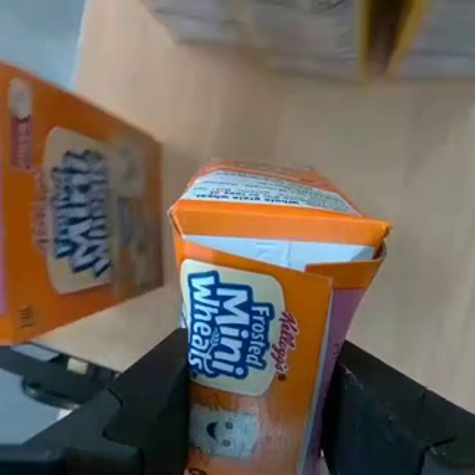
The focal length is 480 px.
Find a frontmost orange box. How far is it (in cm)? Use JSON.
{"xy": [12, 174], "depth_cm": 12.0}
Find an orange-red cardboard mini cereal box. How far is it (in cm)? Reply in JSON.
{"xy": [277, 241], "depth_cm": 7.9}
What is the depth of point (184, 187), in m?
0.228
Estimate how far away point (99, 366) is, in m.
0.255
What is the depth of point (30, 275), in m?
0.127
